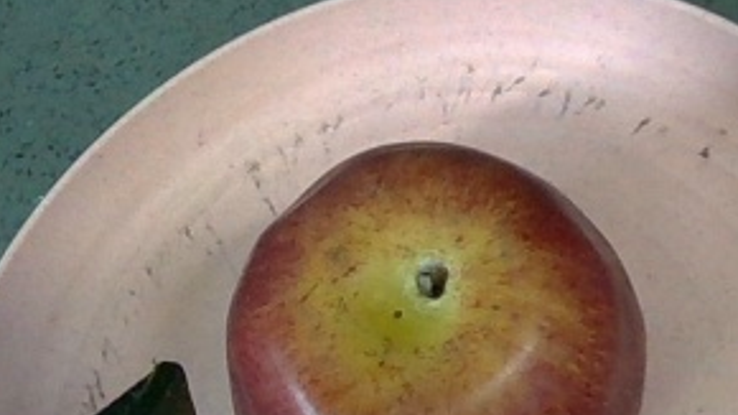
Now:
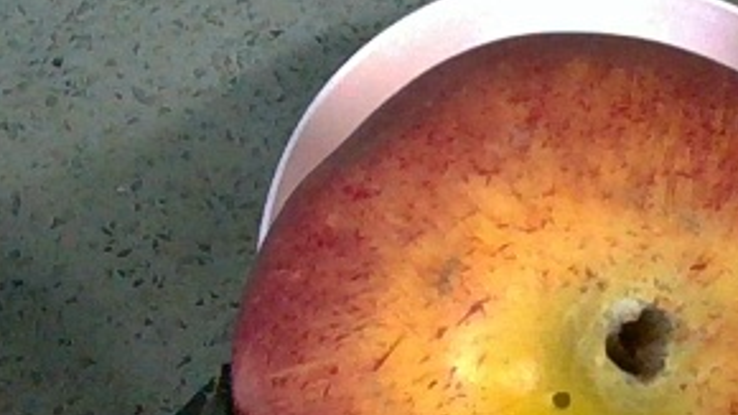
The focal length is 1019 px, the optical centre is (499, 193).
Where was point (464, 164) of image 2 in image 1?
moved
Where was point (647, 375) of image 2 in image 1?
moved
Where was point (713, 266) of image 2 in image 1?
moved
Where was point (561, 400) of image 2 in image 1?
moved
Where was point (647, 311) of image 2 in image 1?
moved
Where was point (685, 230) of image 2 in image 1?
moved
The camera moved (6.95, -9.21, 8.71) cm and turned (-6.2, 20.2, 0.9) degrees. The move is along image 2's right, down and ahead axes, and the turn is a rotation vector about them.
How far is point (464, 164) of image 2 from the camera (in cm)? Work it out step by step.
Same point in image 1: it moved, so can't triangulate
Depth ≈ 8.9 cm
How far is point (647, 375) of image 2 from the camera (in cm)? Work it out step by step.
Same point in image 1: it moved, so can't triangulate
Depth ≈ 8.3 cm
